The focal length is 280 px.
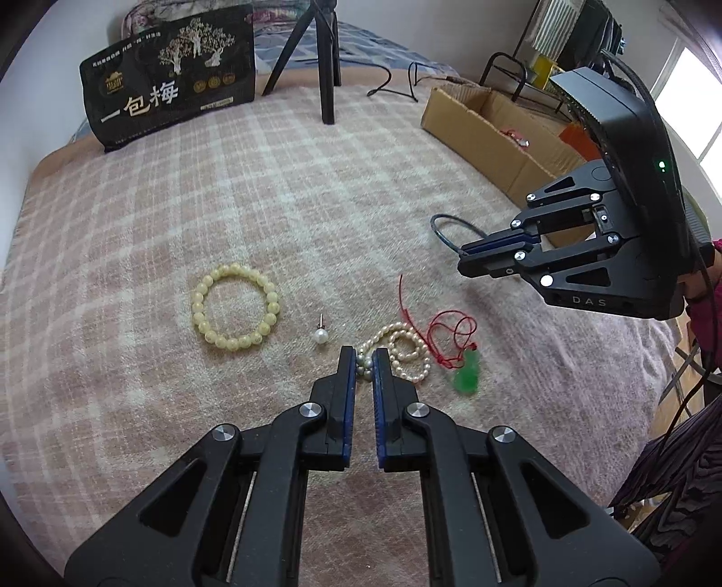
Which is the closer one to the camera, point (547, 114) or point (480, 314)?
point (480, 314)

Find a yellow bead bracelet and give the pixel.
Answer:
[235,305]

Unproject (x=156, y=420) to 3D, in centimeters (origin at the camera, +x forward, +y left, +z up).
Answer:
(11.7, 12.2, -8.0)

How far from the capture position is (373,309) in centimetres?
18.1

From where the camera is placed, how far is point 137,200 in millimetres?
188

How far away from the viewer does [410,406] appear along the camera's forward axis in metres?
0.076

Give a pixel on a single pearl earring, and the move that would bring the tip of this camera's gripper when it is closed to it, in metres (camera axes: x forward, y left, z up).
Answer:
[321, 334], offset (0.032, 0.024, 0.005)

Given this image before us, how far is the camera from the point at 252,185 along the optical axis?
0.218 meters

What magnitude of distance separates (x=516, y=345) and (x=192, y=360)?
0.740 ft

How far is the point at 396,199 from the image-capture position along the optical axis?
23.7 centimetres

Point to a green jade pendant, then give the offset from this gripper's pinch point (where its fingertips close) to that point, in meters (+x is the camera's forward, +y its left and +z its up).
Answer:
[467, 375], offset (0.038, -0.070, -0.025)

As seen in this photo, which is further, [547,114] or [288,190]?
[547,114]

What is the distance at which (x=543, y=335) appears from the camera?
0.640 feet

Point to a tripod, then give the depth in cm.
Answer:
[323,54], 24.6 cm

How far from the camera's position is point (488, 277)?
213mm

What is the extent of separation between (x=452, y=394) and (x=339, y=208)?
16.3 centimetres

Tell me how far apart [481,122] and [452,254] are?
6.50 inches

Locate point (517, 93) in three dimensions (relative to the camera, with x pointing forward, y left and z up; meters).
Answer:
(1.280, -1.015, 1.250)

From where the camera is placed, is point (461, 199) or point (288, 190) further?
point (461, 199)

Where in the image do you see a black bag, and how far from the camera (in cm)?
(169, 88), 21.4 cm

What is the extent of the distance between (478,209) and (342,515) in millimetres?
277

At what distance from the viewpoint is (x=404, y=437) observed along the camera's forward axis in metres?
0.067

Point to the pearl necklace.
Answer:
(402,350)
